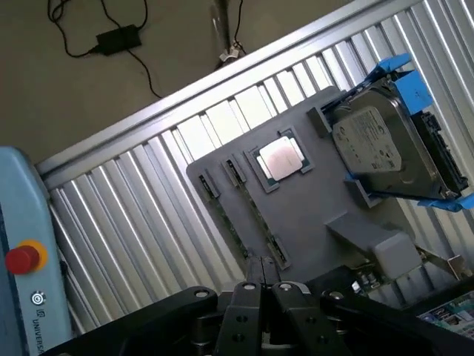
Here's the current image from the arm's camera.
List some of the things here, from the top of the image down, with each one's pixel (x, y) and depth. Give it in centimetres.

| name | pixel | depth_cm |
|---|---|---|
| black power adapter | [126, 38] | 115.8 |
| silver computer processor | [282, 157] | 33.6 |

